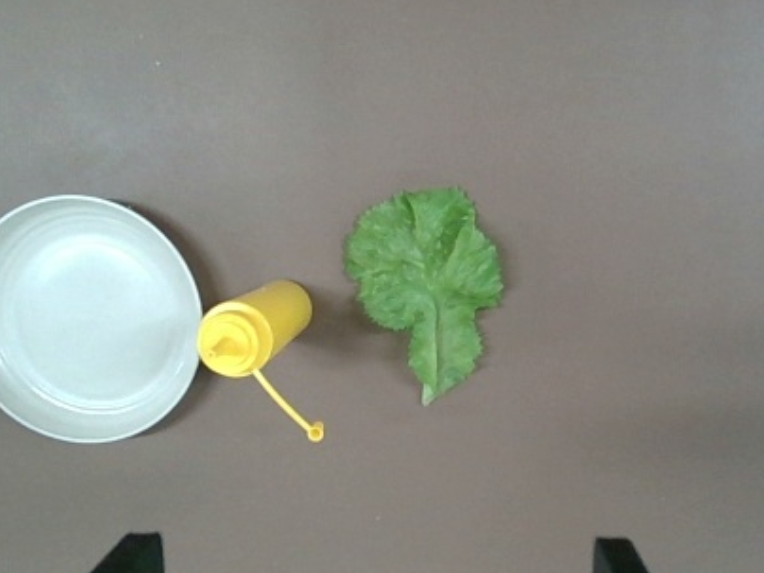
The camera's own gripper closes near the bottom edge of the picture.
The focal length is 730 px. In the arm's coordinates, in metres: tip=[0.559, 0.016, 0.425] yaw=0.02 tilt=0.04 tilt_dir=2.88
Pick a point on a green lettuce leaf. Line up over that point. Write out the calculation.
Green lettuce leaf: pixel (424, 282)
Spot straight below the gripper: (437, 311)
Offset right in the image: about -0.010 m
Offset up in the image: about 0.022 m
Image right, in the arm's axes = (cos(yaw), sin(yaw)) = (cos(0.02), sin(0.02)) = (1.000, 0.020)
Image up, in the arm's axes = (-sin(yaw), cos(yaw)) = (-0.020, 1.000)
Move = offset right * image right + offset up * image up = -0.010 * (1.000, 0.020) + 0.022 * (-0.020, 1.000) = (-0.010, 0.022) m
Goal = tip + move = (0.559, 0.016) + (-0.010, 0.022) = (0.549, 0.038) m
Distance to move = sqrt((-0.010)^2 + 0.022^2) = 0.024 m
Lined up to begin with (within 0.02 m)? 0.024 >= 0.02, so no
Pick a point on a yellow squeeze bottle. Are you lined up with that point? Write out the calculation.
Yellow squeeze bottle: pixel (252, 331)
Spot straight below the gripper: (437, 311)
Offset right in the image: about -0.109 m
Offset up in the image: about 0.005 m, after correcting for the viewing angle (in raw pixels, the point is below the landing spot)
Image right, in the arm's axes = (cos(yaw), sin(yaw)) = (cos(0.02), sin(0.02)) = (1.000, 0.020)
Image up, in the arm's axes = (-sin(yaw), cos(yaw)) = (-0.020, 1.000)
Move = offset right * image right + offset up * image up = -0.109 * (1.000, 0.020) + 0.005 * (-0.020, 1.000) = (-0.109, 0.003) m
Goal = tip + move = (0.559, 0.016) + (-0.109, 0.003) = (0.450, 0.019) m
Distance to move = sqrt((-0.109)^2 + 0.003^2) = 0.109 m
Lined up (within 0.02 m)? 0.109 >= 0.02, so no
